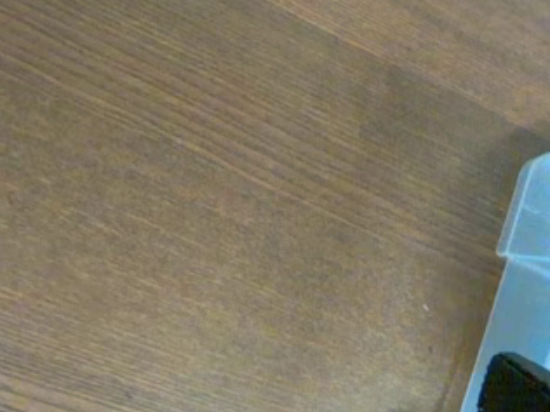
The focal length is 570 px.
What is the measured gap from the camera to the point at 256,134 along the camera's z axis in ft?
1.079

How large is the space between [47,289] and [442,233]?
234 mm

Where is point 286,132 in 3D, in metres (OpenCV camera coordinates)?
(0.006, -0.043, 0.334)

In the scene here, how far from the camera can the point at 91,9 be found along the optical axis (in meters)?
0.306

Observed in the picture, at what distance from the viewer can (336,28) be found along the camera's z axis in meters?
0.350

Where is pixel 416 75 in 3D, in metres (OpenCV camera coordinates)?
(0.088, -0.082, 0.364)

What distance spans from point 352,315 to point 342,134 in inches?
4.21

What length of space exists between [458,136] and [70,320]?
0.258 m

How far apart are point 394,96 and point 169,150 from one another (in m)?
0.145

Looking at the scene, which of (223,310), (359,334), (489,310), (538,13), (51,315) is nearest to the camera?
(51,315)

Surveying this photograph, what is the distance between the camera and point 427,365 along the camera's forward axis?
349mm

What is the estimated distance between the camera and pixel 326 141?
341mm

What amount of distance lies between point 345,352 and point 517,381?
0.250 m

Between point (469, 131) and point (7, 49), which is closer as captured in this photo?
point (7, 49)

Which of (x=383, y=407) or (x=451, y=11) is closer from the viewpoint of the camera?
(x=383, y=407)

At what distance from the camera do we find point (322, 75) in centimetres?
34.5

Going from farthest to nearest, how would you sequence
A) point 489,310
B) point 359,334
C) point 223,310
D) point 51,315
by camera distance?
point 489,310 > point 359,334 > point 223,310 > point 51,315

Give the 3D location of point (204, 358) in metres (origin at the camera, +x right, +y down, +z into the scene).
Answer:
(-0.039, 0.083, 0.309)

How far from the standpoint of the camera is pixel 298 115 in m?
0.337

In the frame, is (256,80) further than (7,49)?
Yes

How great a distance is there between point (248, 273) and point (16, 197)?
132 mm

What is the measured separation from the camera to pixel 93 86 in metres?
0.302

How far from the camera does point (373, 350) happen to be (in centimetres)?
33.9
